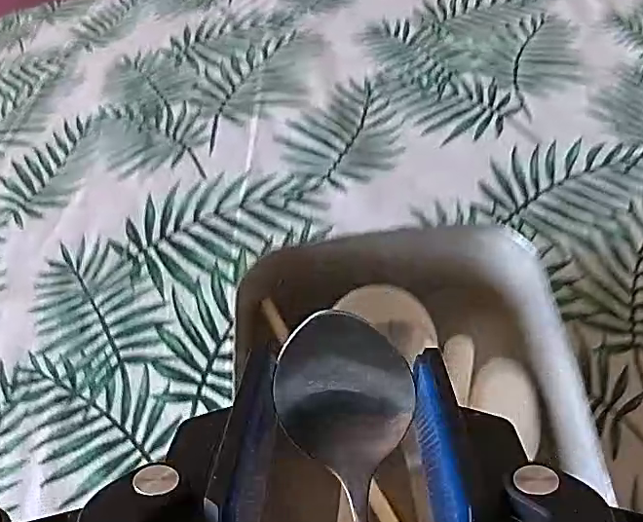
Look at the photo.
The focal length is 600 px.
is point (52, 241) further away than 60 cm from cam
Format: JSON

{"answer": false}

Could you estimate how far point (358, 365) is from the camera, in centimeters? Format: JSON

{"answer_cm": 13.4}

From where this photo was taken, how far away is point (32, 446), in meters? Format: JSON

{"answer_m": 0.257}

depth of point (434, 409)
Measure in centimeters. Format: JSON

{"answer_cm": 10.8}

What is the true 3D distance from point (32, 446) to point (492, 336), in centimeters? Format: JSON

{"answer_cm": 22.3}

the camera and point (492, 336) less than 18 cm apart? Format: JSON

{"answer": false}

